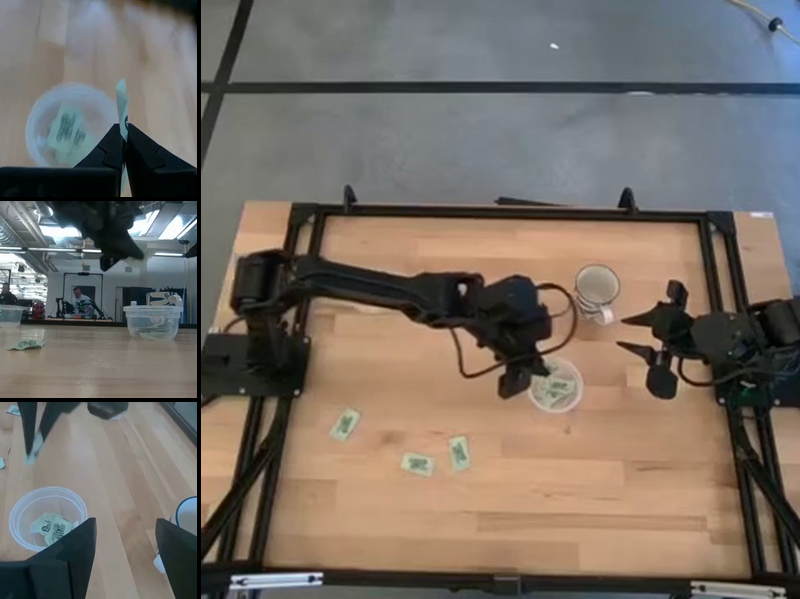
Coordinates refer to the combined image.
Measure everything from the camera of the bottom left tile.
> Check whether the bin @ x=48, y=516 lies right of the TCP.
no
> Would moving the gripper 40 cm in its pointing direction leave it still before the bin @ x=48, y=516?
no
